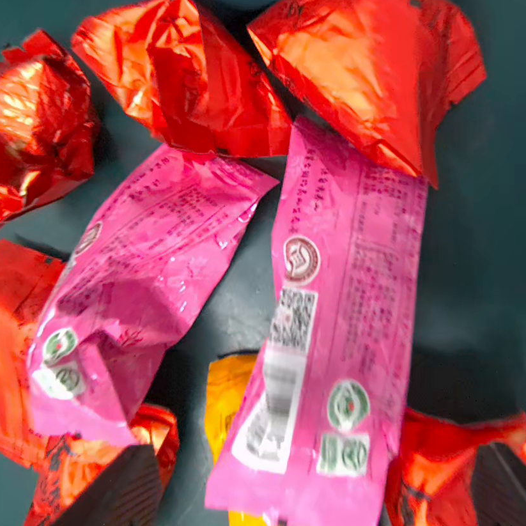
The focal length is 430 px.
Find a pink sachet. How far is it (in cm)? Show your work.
Location: (146, 267)
Edges: (70, 259), (191, 324)
Size in pixels = √((191 - 70)² + (324 - 259)²) = 137 px
Real size ≈ 5.4 cm
Depth = focal length · real size / size in pixels = 430 · 5.4 / 137 = 16.9 cm
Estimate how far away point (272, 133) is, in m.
0.17
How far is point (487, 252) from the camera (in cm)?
16.8
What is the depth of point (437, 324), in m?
0.17
